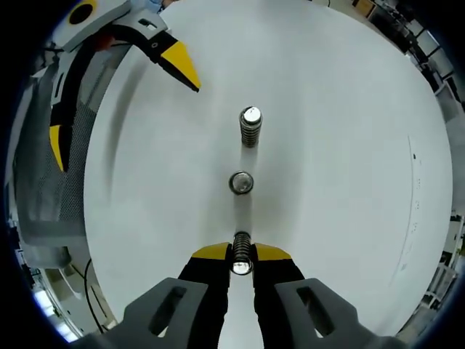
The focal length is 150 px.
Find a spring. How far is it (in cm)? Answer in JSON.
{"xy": [251, 118], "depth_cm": 9.2}
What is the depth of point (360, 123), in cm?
14.7
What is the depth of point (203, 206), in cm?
14.7
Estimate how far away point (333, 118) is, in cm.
14.8
